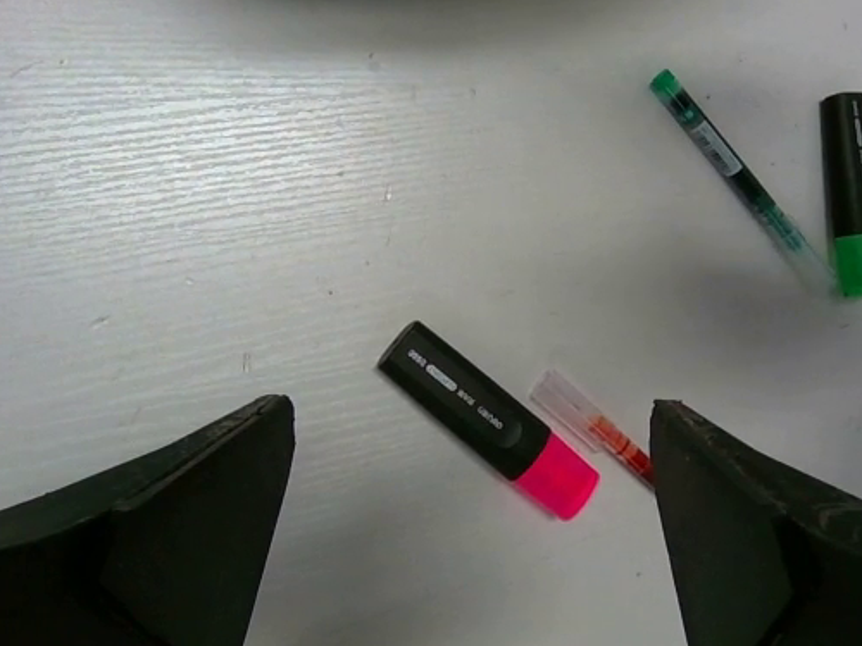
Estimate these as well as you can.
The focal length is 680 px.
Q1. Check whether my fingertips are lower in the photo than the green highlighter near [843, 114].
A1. yes

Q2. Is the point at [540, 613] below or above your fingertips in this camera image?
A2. below

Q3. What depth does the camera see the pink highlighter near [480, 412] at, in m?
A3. 0.266

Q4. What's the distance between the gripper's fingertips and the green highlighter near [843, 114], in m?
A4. 0.296

